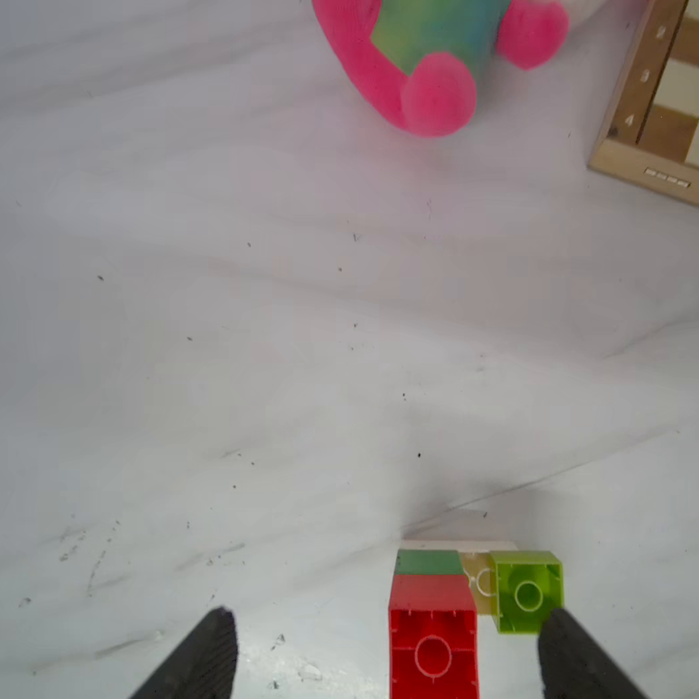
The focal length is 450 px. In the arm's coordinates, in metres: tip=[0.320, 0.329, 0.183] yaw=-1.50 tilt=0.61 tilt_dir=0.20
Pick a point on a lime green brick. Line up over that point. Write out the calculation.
Lime green brick: pixel (527, 571)
Going straight down, the gripper lands at: (413, 519)
Gap right in the image: about 0.055 m
Gap up in the image: about -0.015 m
Image right, in the arm's axes = (cos(yaw), sin(yaw)) = (cos(-1.50), sin(-1.50)) = (0.071, -0.997)
Image up, in the arm's axes = (-sin(yaw), cos(yaw)) = (0.997, 0.071)
Move = gap right * image right + gap up * image up = 0.055 * (0.071, -0.997) + (-0.015) * (0.997, 0.071) = (-0.011, -0.056) m
Target = tip + move = (0.320, 0.329) + (-0.011, -0.056) = (0.309, 0.273) m
Length of the move = sqrt((-0.011)^2 + (-0.056)^2) = 0.057 m
Lined up before the move (within 0.02 m)? 0.057 >= 0.02, so no
